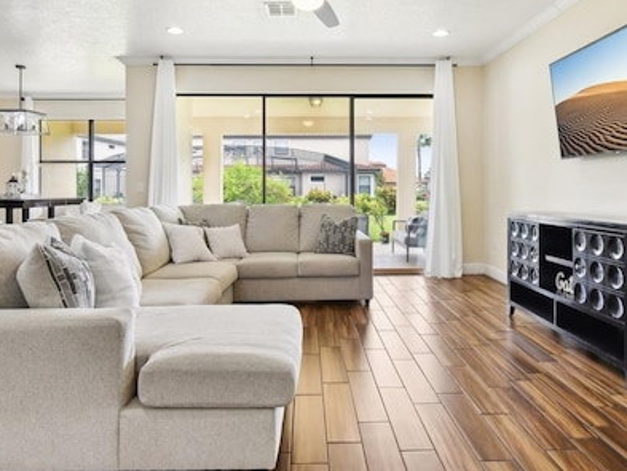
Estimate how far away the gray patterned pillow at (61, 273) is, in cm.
192.1
